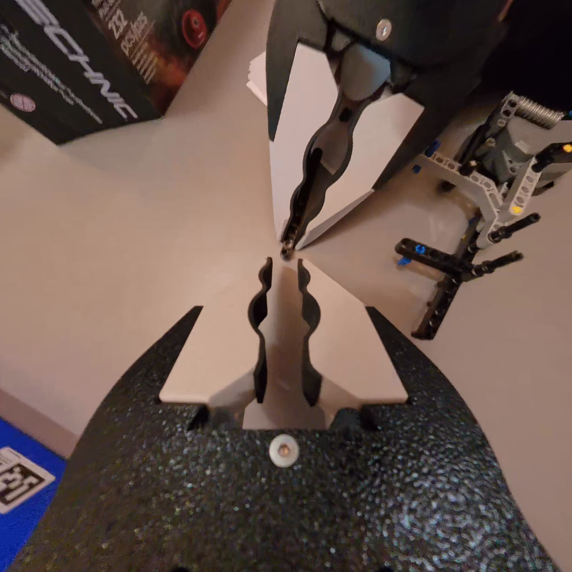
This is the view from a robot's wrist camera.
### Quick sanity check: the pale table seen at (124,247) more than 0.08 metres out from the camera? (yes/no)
yes

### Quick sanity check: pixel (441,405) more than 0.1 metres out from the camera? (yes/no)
no

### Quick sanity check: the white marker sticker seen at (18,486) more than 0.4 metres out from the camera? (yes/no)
no

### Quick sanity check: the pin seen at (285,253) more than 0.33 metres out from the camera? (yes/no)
no

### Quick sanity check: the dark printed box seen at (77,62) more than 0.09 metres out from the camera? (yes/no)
yes

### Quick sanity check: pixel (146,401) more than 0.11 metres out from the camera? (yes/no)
no

